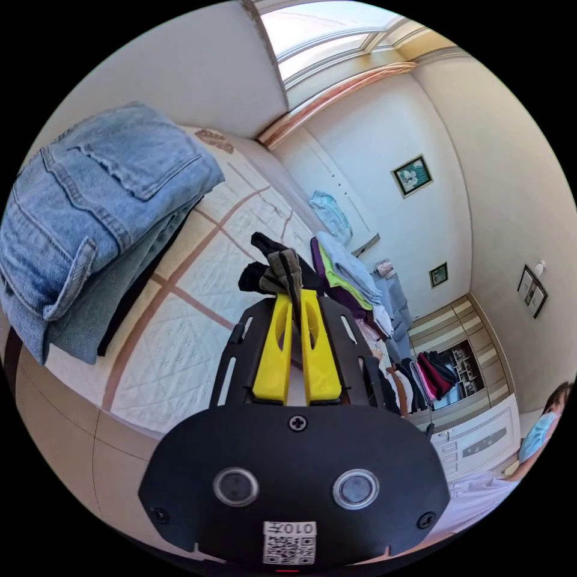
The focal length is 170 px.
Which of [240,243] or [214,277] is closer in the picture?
[214,277]

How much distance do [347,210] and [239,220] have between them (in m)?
2.890

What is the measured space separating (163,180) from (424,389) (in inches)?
71.88

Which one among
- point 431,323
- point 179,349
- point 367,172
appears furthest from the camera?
point 431,323

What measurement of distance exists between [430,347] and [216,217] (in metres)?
6.422

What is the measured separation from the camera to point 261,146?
172.3 cm

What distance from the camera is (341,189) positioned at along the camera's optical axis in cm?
258.4

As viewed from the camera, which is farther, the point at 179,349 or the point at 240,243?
the point at 240,243

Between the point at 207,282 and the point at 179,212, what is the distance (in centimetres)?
15.7

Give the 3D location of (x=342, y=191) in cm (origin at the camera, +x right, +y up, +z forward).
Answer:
(91.7, 182.2, 260.6)

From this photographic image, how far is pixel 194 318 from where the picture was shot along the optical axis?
10.75 inches

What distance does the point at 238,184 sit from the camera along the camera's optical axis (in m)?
0.678

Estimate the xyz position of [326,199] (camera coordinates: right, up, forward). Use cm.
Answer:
(56.1, 153.1, 245.8)

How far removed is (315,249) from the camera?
1026mm

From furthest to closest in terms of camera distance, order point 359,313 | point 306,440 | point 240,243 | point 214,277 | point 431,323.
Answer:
1. point 431,323
2. point 359,313
3. point 240,243
4. point 214,277
5. point 306,440

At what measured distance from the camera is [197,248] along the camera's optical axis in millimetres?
351

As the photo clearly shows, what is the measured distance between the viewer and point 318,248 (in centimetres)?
100.1

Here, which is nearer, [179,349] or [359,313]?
[179,349]

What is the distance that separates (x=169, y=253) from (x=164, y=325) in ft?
0.493

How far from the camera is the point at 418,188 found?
91.43 inches

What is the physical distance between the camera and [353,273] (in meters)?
0.837

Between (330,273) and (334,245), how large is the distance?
0.208m

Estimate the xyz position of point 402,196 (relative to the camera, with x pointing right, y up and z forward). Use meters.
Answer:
(2.158, 1.880, 2.506)
